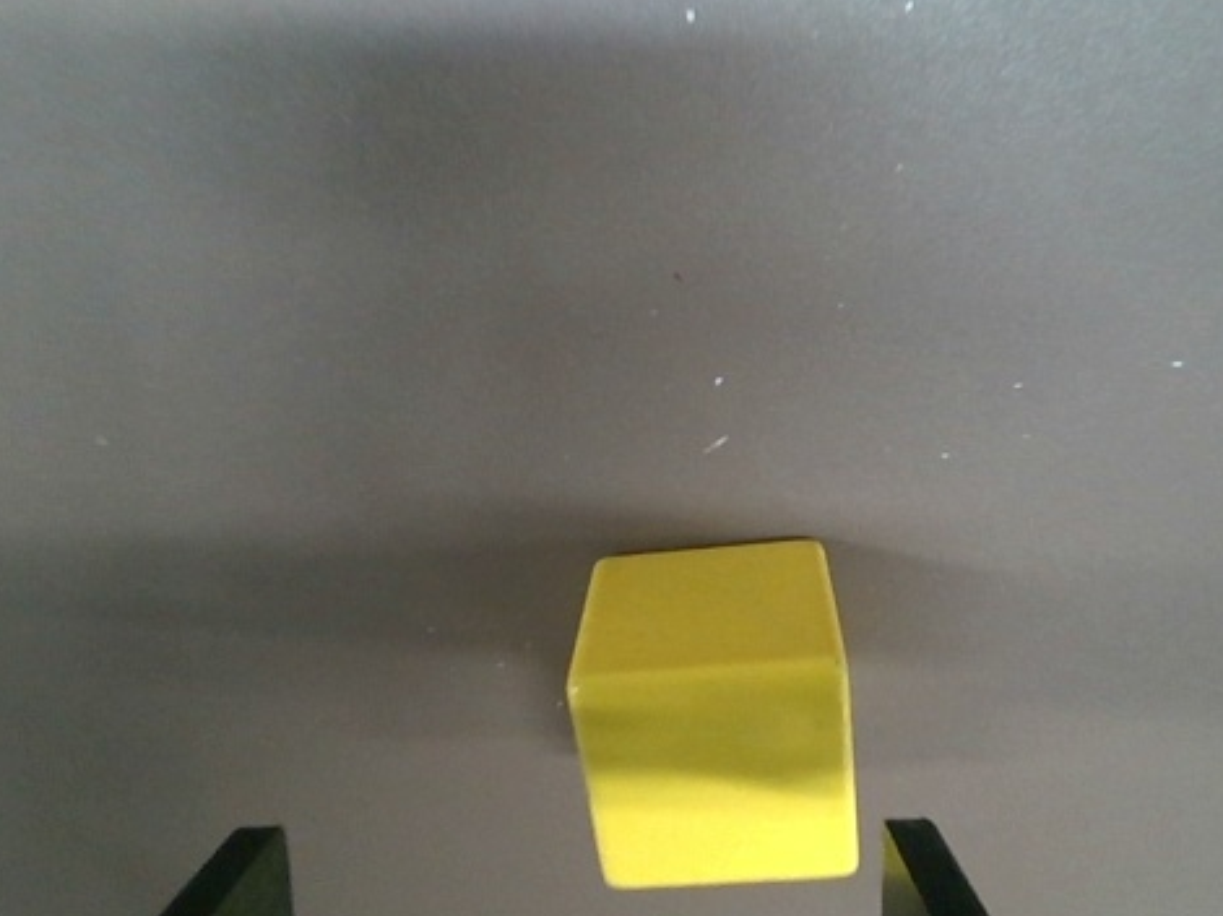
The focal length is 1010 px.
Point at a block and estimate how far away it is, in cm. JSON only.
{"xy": [709, 683], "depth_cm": 17.4}
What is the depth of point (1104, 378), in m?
0.200
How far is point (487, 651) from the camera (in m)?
0.234
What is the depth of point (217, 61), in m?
0.186
